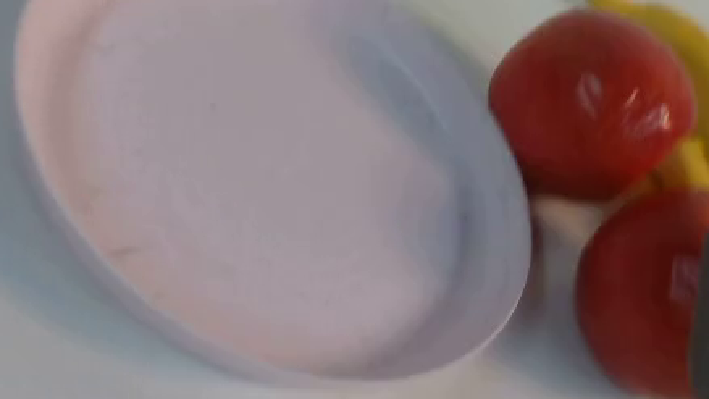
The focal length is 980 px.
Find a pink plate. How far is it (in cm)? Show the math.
Position in the image: (268, 157)
Edge pixels: (28, 2), (506, 321)
Apparent size = sqrt((506 - 28)**2 + (321 - 2)**2) = 575 px
True size ~ 17.9 cm
Distance from the camera = focal length * true size / apparent size = 980 * 17.9 / 575 = 30.5 cm
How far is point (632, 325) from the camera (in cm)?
32.6
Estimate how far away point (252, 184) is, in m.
0.32
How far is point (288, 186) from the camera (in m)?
0.33
